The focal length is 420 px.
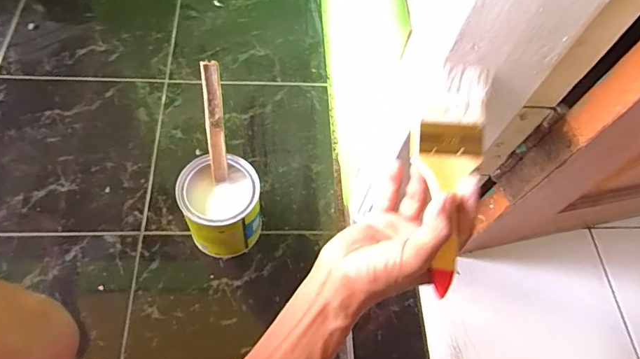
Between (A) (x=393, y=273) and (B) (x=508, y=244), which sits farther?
(B) (x=508, y=244)

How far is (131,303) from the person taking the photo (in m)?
0.580

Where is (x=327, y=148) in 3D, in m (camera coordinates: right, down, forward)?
(0.012, -0.053, 0.735)

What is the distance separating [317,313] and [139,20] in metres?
0.752

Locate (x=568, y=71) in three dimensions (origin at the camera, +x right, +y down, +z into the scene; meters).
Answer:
(0.207, -0.090, 0.359)

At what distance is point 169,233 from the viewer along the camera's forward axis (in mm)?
635

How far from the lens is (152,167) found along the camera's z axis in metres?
0.682

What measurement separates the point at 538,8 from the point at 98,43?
2.582 ft

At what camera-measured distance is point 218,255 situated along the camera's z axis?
61.9 centimetres

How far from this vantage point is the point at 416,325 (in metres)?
0.590

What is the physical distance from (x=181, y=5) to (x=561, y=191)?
77.1 cm

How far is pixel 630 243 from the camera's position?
0.695 meters

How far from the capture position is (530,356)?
58.3 cm

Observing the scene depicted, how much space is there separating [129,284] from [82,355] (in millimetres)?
101

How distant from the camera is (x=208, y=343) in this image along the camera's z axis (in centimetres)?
57.0

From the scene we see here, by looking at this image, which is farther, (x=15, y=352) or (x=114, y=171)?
(x=114, y=171)

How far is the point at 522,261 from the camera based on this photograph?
657 mm

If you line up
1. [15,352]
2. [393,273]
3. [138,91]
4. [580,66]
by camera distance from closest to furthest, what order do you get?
[15,352]
[393,273]
[580,66]
[138,91]

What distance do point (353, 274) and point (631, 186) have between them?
475 mm

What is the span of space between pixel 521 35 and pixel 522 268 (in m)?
0.452

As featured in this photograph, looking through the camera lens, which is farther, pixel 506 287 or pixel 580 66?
pixel 506 287

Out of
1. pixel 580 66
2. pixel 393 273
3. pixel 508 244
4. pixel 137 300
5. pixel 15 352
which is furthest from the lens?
pixel 508 244

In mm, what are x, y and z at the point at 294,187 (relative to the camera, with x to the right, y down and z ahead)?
(-42, 13, 695)
